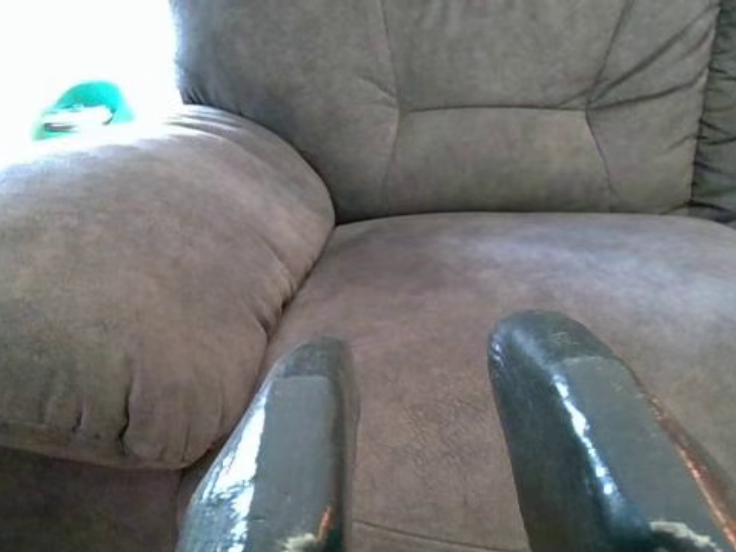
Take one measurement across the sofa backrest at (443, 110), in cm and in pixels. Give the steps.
True size ≈ 58.2 cm
Endpoints: (232, 110), (701, 110)
Apparent size = 701 − 232 = 469 px
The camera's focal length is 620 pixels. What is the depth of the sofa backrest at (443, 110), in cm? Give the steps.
Depth = focal length × true size / apparent size = 620 × 58.2 / 469 = 76.9 cm
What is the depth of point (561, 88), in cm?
74.4
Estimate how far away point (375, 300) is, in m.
0.511
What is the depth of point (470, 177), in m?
0.758
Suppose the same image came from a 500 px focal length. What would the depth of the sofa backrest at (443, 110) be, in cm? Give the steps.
Depth = focal length × true size / apparent size = 500 × 58.2 / 469 = 62.0 cm
